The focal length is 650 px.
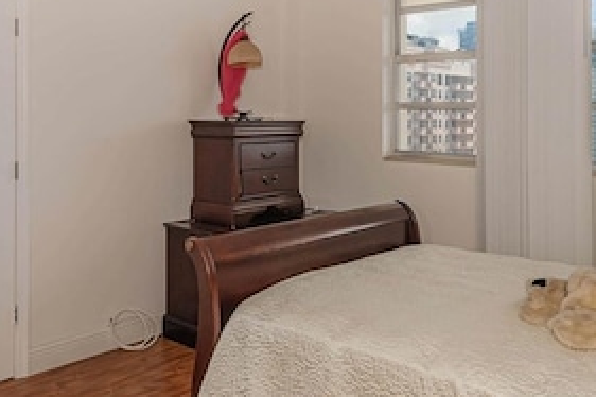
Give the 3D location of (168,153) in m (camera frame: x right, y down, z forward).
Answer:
(-0.85, -0.30, 4.18)

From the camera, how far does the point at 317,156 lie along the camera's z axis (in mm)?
4887

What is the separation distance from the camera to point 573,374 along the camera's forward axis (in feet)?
5.93

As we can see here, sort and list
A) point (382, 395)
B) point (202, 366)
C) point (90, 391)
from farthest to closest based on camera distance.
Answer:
1. point (90, 391)
2. point (202, 366)
3. point (382, 395)

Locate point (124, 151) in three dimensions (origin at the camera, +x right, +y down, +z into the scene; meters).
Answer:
(-1.07, -0.30, 3.92)

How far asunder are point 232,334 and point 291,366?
0.26 metres

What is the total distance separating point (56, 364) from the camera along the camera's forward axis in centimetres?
370

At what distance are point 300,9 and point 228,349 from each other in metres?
3.23

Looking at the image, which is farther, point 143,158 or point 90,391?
point 143,158

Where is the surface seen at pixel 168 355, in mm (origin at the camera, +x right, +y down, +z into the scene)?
(-763, 889, 3907)

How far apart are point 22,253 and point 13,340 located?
46 centimetres

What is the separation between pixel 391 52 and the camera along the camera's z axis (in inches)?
177

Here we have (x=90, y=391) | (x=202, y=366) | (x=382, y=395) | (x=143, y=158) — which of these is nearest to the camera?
(x=382, y=395)

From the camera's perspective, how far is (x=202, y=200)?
164 inches

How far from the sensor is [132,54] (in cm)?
388

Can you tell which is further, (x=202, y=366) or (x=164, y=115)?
(x=164, y=115)

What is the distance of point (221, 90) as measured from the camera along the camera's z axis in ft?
14.2

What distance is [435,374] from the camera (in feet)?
6.16

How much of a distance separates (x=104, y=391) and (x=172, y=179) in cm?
137

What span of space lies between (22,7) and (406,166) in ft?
8.56

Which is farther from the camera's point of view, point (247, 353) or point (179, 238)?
point (179, 238)

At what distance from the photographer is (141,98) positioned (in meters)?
3.97

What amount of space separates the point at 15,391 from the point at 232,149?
1727 millimetres
